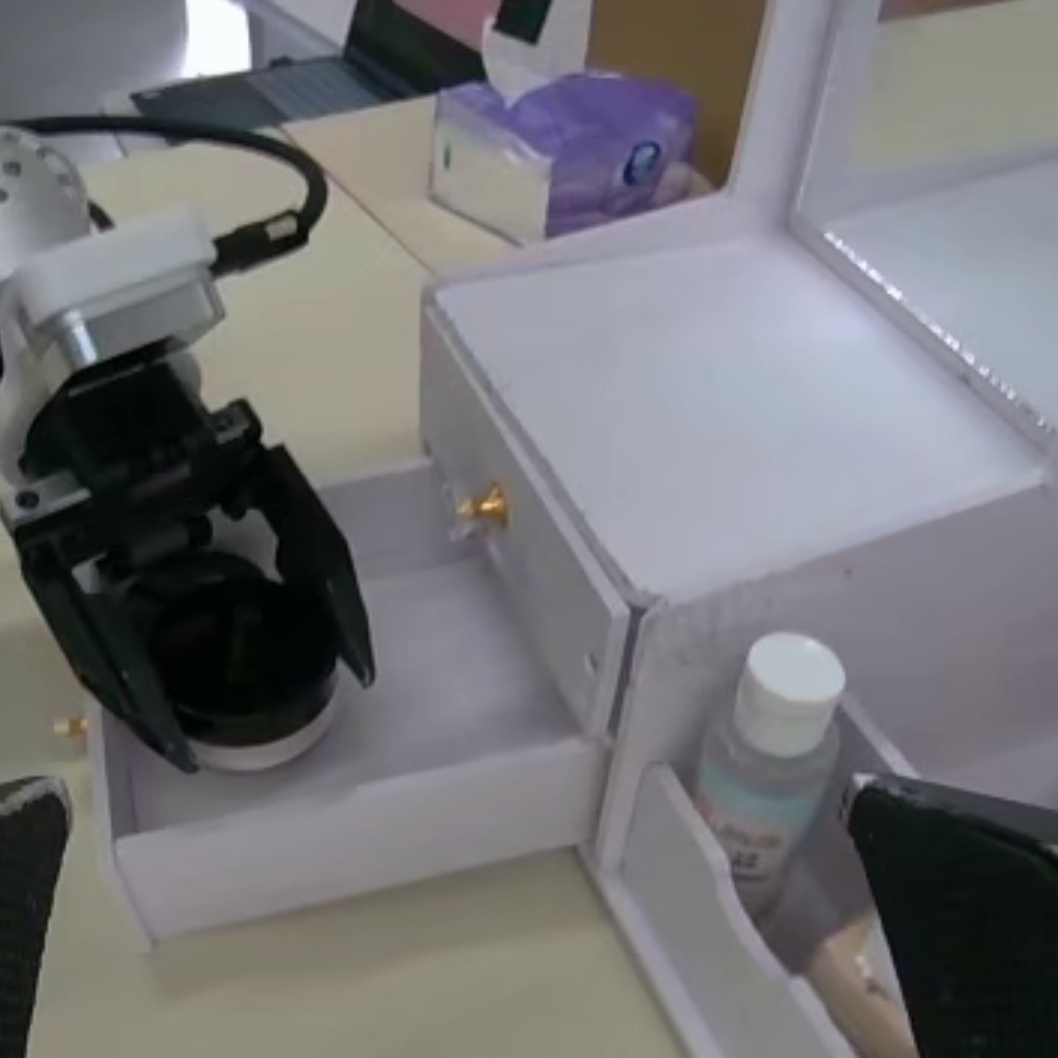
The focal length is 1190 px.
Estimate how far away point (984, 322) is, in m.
0.320
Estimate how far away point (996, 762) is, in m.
0.382
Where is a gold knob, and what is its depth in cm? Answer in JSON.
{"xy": [481, 511], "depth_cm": 34.4}
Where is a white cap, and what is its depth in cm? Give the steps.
Location: (792, 675)
Opposite edges: (763, 752), (810, 638)
Apparent size = sqrt((810 - 763)^2 + (752 - 638)^2) = 123 px
Physical size: about 2.8 cm
Depth = focal length * physical size / apparent size = 1190 * 2.8 / 123 = 27.1 cm
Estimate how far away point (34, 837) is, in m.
0.094
